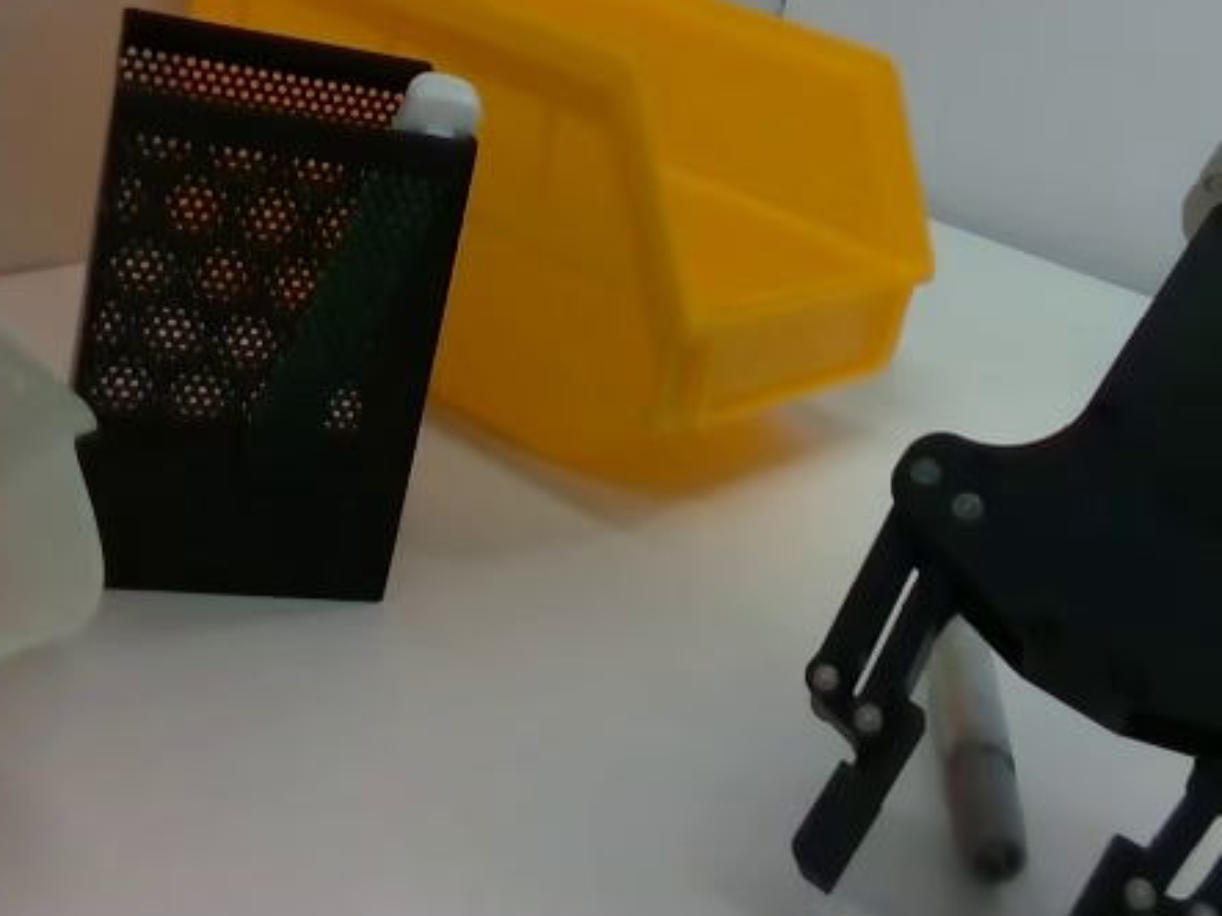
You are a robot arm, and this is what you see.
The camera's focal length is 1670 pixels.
Input: What is the distance between the bin located at 638,155 and the pen holder located at 277,230, measured point to point? Give it in centimeters.
Output: 11.4
Input: narrower than 10 cm, the pen holder located at 277,230? Reply YES or NO.
Output: YES
Input: wondering how long the pen holder located at 277,230 is
Give it in centimeters.
Output: 12.8
Input: how far away is the pen holder located at 277,230 from the camera in this shot
Give it in centimeters.
Output: 34.0
